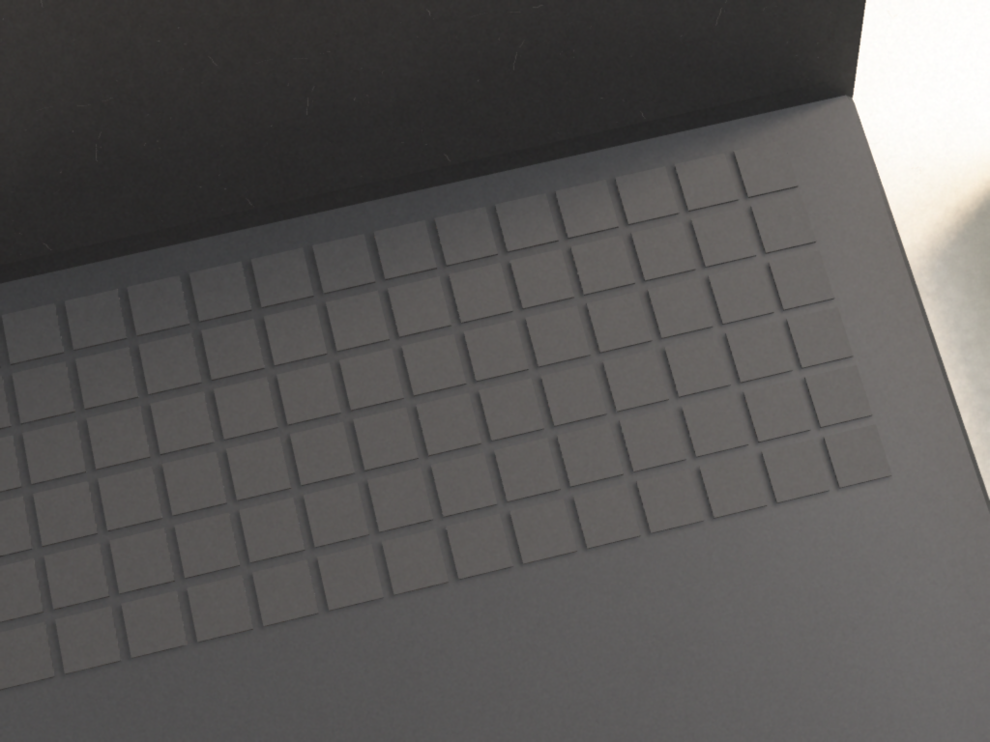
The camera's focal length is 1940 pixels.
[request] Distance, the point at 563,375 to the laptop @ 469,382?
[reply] 0.028 m
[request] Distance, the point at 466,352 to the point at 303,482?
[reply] 0.062 m
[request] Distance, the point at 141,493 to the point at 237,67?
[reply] 0.127 m
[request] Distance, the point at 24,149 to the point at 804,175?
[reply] 0.234 m
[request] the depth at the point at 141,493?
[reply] 0.563 m
